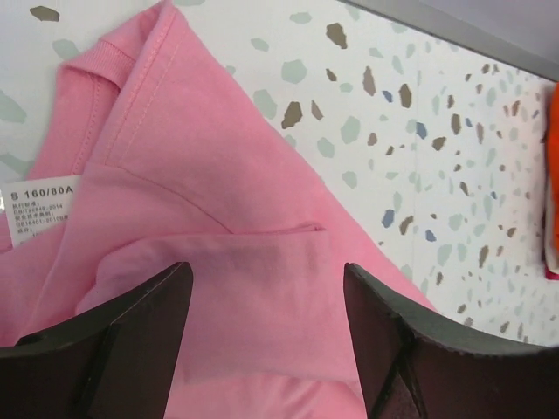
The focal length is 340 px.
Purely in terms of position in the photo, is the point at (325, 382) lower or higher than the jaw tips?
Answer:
lower
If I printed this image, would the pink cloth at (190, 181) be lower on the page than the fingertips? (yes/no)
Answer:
no
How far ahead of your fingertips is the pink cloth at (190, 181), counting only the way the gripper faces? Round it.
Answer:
approximately 5 cm
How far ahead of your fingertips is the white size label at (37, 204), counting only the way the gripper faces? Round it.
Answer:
approximately 2 cm
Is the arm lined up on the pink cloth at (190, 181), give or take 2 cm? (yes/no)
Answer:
no
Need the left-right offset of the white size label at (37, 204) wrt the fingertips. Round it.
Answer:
10 cm to the left
